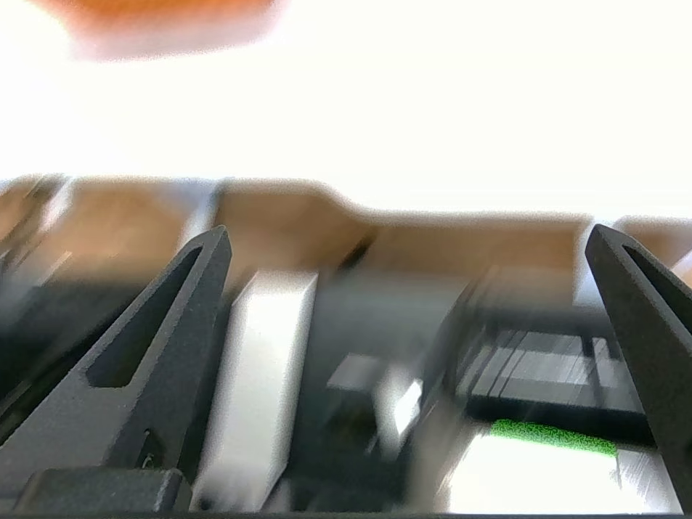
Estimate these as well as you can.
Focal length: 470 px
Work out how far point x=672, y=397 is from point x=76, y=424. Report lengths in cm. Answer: 10.6
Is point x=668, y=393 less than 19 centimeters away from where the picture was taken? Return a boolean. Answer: true
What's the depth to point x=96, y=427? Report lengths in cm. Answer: 7.3
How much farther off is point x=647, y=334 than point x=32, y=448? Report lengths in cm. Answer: 2.6
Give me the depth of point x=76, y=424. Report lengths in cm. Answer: 7.3
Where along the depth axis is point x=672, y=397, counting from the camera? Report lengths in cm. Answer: 8.8
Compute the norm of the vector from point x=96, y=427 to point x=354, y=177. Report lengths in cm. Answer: 28.4
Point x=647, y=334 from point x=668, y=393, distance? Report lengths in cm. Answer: 1.3
